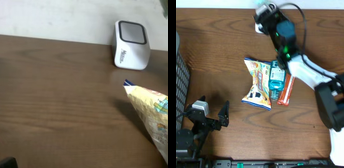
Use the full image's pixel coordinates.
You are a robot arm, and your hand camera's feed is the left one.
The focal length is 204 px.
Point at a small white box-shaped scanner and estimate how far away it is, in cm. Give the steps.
Location: (130, 44)
Edges: (114, 44), (149, 46)
Apparent size = √((149 − 114)² + (46 − 44)²) = 35 px
Physical size ≈ 8.7 cm
Distance = focal length × physical size ÷ apparent size = 204 × 8.7 ÷ 35 = 50.7 cm
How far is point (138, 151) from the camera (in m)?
0.314
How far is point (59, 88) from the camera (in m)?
0.398
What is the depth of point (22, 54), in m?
0.474
